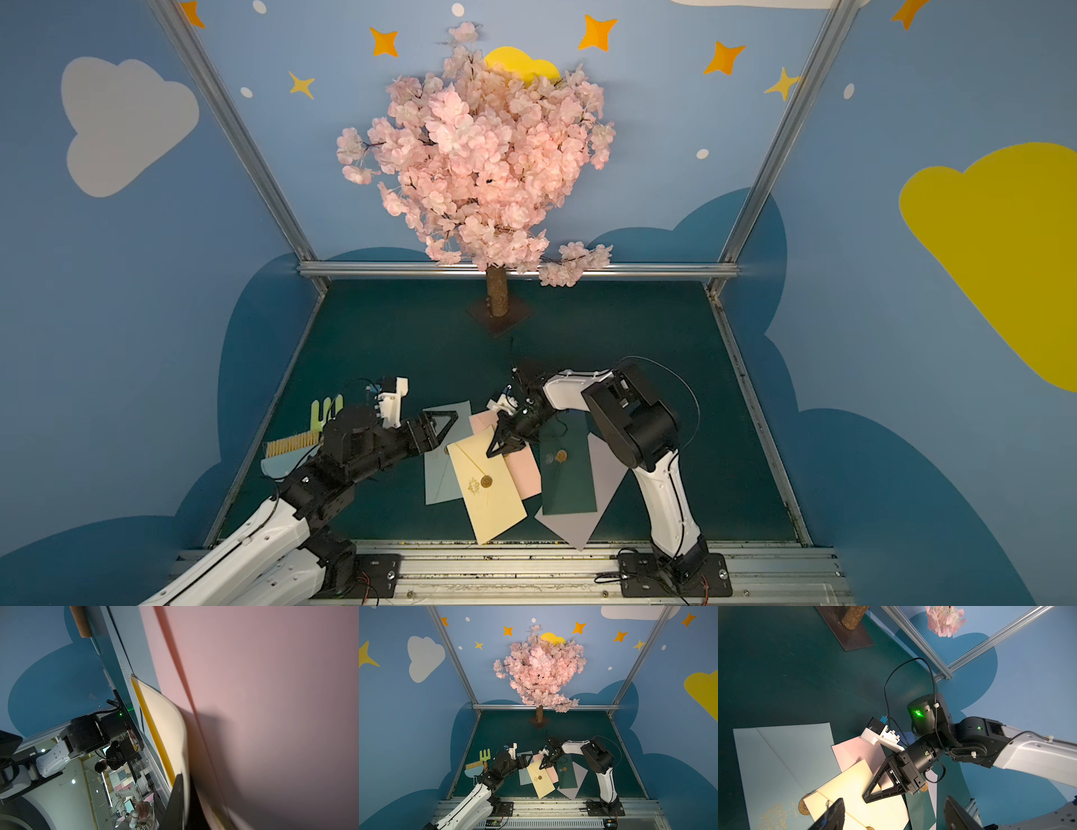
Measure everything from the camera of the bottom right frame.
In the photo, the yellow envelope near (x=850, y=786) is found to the left of the gripper.
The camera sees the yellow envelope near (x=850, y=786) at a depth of 22.2 centimeters.
